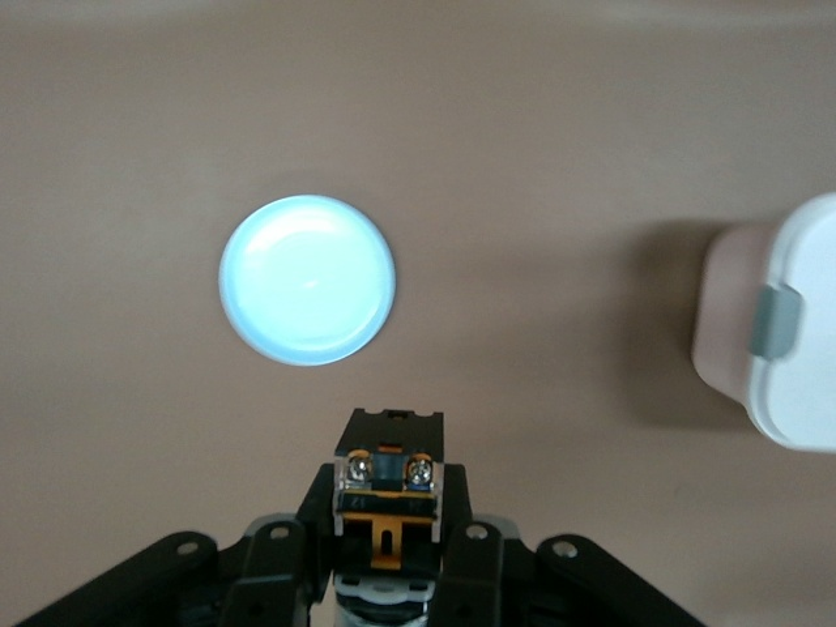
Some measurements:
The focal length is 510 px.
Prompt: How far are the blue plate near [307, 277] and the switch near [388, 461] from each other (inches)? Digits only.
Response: 18.0

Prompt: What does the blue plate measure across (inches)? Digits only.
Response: 7.6

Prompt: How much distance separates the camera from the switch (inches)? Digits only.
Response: 5.3

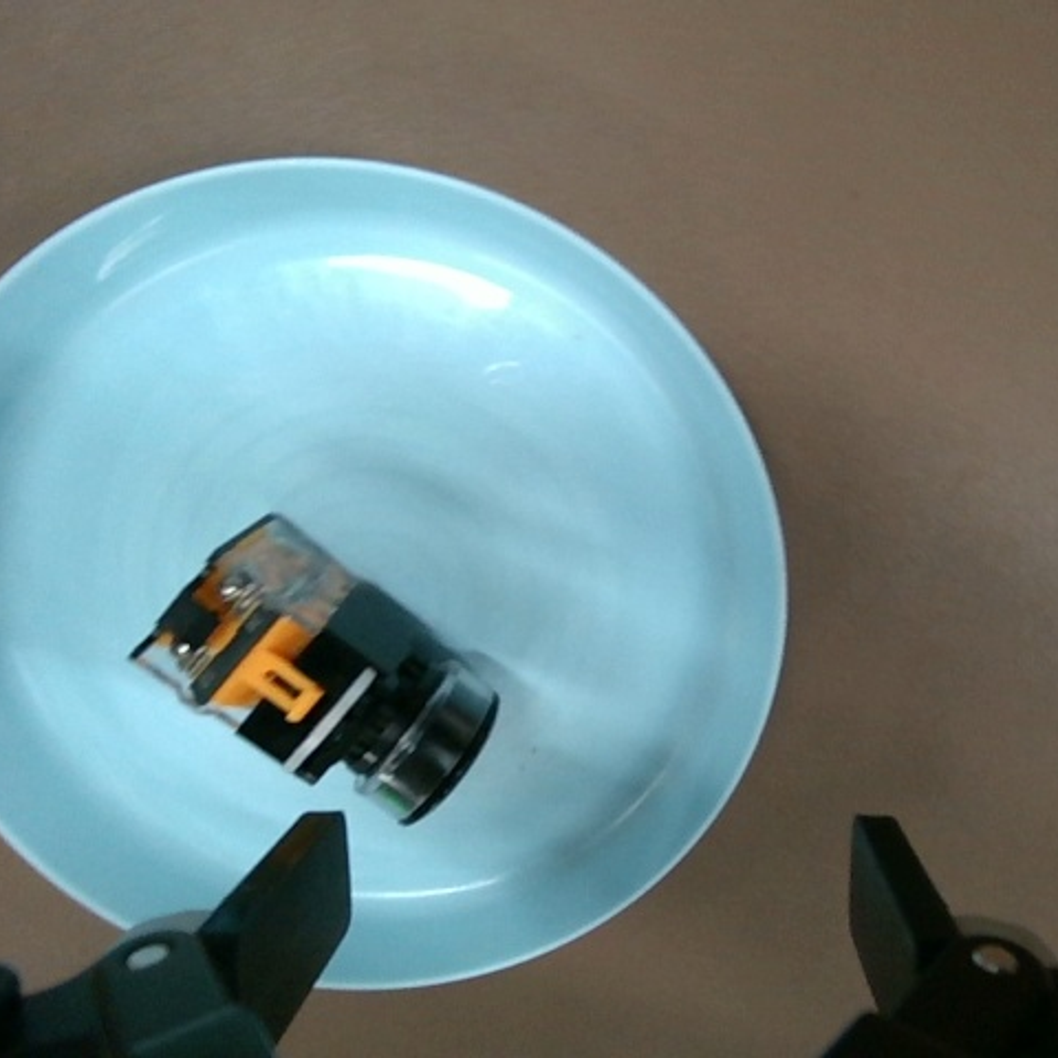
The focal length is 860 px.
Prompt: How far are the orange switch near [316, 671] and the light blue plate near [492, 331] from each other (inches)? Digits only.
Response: 3.1

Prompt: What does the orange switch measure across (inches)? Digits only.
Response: 1.6

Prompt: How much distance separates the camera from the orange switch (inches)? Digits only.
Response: 6.6

